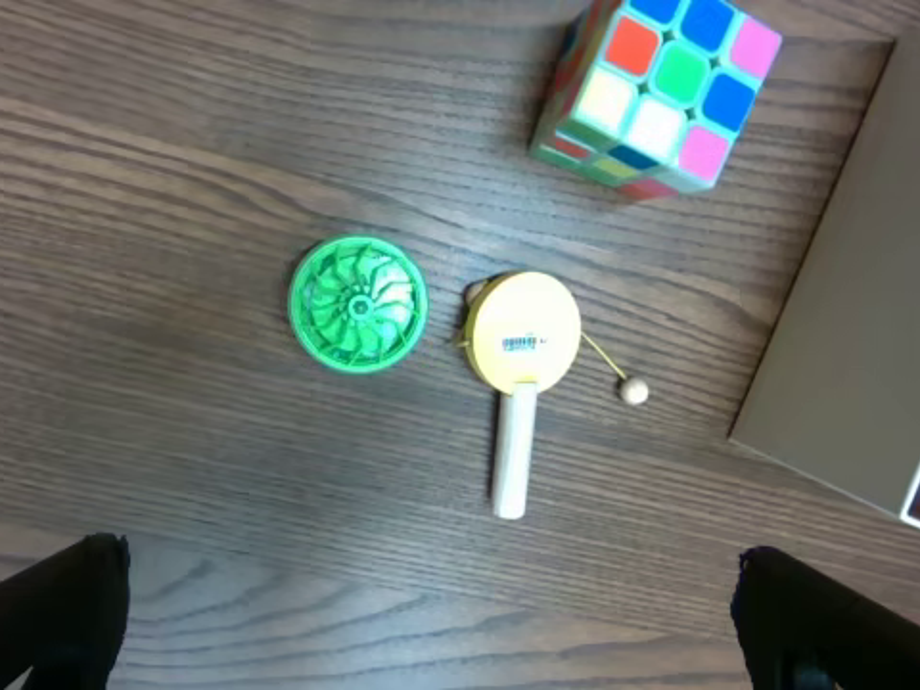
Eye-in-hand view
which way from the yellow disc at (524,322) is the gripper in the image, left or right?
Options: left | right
left
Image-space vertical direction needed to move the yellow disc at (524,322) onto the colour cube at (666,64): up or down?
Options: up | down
up
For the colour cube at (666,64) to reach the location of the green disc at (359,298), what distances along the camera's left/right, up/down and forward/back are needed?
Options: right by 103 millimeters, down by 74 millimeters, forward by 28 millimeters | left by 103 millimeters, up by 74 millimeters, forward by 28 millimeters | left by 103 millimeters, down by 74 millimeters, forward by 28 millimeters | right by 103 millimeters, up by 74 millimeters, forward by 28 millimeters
left by 103 millimeters, down by 74 millimeters, forward by 28 millimeters
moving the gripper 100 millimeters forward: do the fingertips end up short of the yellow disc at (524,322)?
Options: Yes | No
Yes
